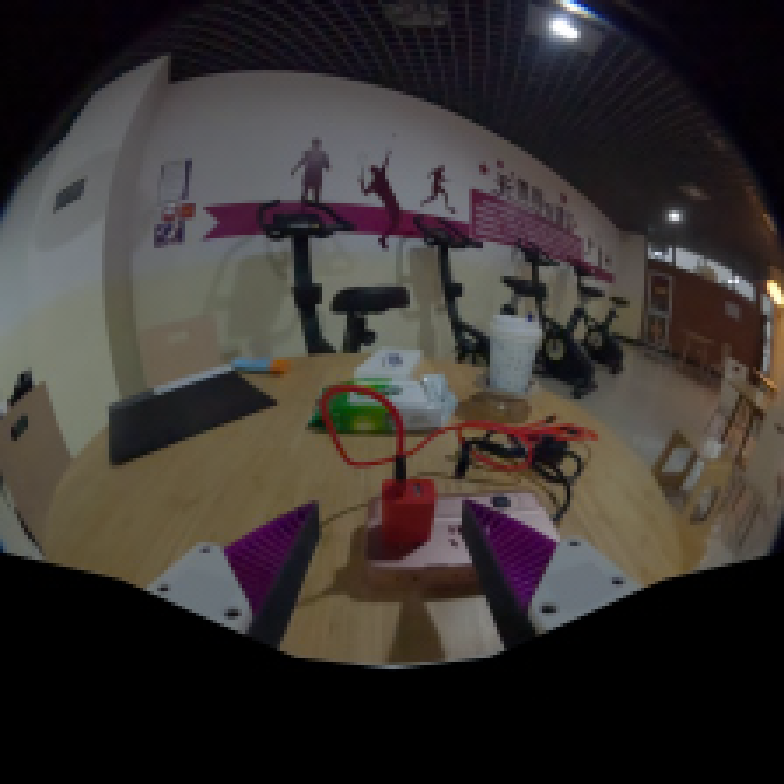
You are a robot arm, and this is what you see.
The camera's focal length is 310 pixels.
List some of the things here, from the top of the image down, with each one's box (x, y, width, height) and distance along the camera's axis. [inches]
- white plastic cup: [490, 315, 52, 81]; 17.2 in
- wooden chair: [140, 315, 84, 73]; 42.4 in
- white box: [354, 346, 66, 36]; 25.5 in
- black folder: [108, 371, 168, 95]; 15.0 in
- green wipes package: [308, 374, 150, 60]; 17.0 in
- red cable: [318, 385, 280, 87]; 15.2 in
- red charger: [382, 480, 56, 66]; 7.9 in

